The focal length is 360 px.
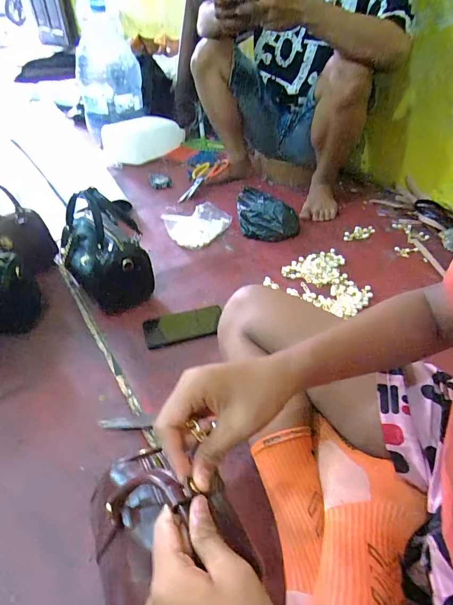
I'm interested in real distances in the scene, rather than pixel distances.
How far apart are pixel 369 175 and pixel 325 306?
0.825 meters

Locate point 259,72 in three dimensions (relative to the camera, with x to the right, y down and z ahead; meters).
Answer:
(0.115, -0.797, 1.267)

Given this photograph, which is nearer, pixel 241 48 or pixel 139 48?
pixel 241 48

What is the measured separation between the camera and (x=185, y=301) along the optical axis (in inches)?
32.12

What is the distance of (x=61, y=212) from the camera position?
5.380ft

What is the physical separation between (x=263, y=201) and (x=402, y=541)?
0.882 metres

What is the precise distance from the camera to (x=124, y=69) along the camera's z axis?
170.1 centimetres

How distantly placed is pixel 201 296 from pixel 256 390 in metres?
0.541

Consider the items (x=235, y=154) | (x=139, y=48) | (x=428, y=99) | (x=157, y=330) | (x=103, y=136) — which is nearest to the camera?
(x=157, y=330)

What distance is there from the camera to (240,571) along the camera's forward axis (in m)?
0.228

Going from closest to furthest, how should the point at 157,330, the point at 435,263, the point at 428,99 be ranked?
the point at 157,330
the point at 435,263
the point at 428,99

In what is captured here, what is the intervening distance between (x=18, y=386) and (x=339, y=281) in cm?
72.1

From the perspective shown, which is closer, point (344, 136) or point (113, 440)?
point (113, 440)

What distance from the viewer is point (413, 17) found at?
903mm

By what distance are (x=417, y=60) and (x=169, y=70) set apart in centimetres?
136.7

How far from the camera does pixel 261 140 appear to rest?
1.382 meters

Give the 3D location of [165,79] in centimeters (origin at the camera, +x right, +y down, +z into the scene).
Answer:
(-32.4, -118.5, 194.2)

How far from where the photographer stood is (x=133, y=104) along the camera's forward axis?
1694 millimetres

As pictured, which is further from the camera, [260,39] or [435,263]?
[260,39]

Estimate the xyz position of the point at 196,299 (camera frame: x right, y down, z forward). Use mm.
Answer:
(-67, -8, 826)

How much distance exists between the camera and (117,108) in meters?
1.650

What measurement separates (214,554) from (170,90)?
2261 mm

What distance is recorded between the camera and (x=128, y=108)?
1698mm
